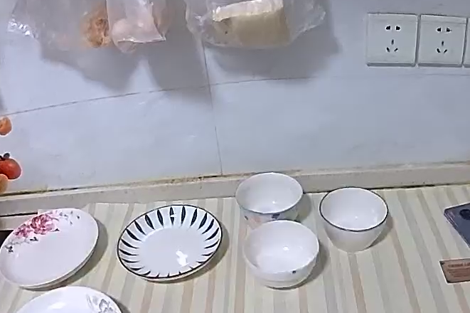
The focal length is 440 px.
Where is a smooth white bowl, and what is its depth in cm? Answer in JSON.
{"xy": [268, 195], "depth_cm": 77.0}
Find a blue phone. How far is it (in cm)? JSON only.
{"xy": [466, 218], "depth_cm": 72.5}
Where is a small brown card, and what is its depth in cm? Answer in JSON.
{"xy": [458, 269], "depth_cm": 64.2}
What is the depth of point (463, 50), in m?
0.644
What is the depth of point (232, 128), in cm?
76.8
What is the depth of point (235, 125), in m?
0.766
